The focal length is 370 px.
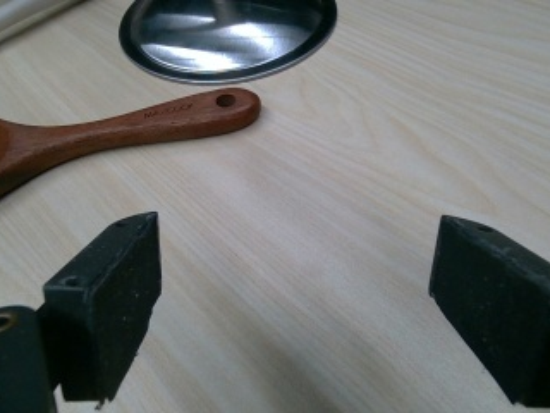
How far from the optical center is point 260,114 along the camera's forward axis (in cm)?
20.1

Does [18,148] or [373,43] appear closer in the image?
[18,148]

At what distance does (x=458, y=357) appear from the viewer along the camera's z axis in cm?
13.0

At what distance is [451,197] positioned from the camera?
16.7 cm

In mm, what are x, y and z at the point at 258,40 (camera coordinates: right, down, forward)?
(-10, -104, 233)

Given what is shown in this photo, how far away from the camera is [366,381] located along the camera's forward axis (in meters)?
0.126

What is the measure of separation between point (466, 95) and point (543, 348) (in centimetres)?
17.0

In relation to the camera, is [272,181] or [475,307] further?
[272,181]

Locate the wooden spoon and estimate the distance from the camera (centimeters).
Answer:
(23, 147), 17.5 centimeters

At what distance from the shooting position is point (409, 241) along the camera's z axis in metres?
0.155

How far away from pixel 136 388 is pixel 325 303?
0.073 meters

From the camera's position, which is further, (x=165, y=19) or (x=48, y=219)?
(x=165, y=19)

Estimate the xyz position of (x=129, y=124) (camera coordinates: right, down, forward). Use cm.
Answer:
(-7.2, -4.0, 18.2)

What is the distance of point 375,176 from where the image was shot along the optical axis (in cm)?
17.4

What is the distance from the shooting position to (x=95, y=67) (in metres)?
0.232

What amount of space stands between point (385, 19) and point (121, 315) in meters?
0.249

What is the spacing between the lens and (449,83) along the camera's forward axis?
20.8cm

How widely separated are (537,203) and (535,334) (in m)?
0.119
